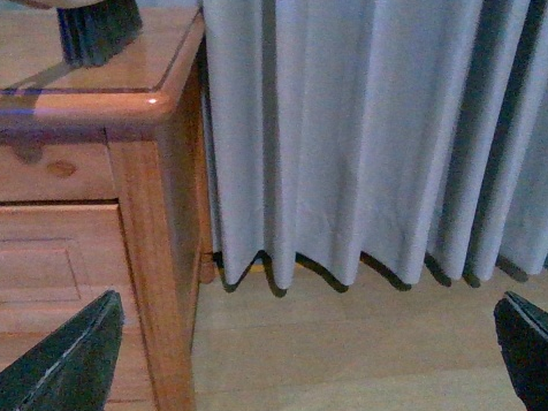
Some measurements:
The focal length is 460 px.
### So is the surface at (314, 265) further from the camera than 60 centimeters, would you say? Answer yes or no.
Yes.

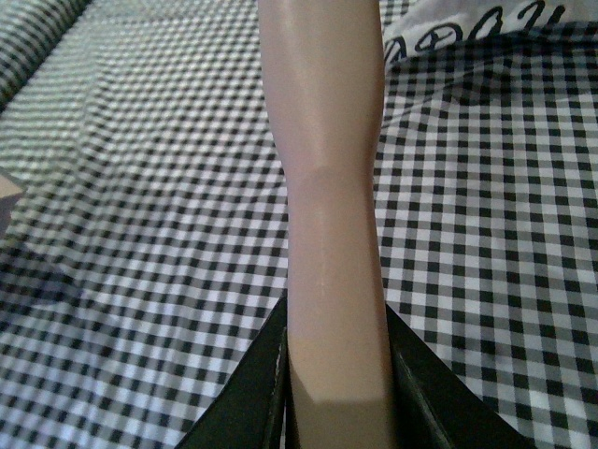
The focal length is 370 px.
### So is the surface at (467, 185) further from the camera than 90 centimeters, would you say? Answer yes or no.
No.

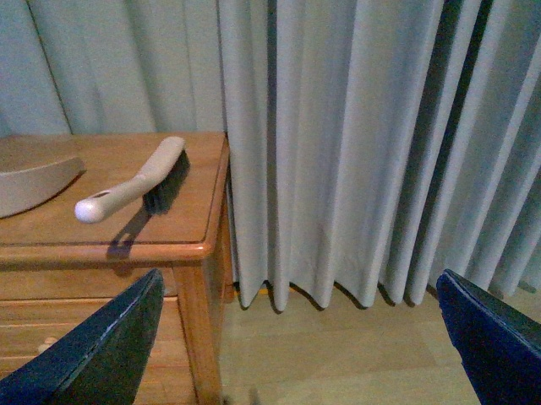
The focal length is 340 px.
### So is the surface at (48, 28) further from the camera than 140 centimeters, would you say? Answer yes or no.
No.

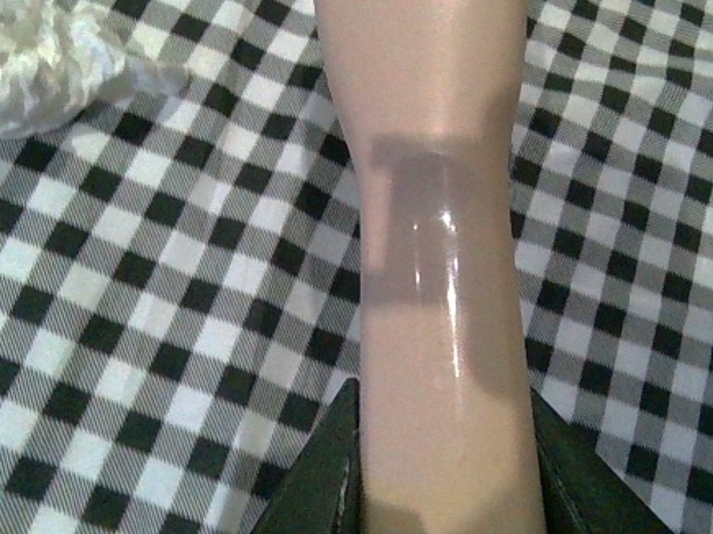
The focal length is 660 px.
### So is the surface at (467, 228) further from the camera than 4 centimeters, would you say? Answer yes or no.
Yes.

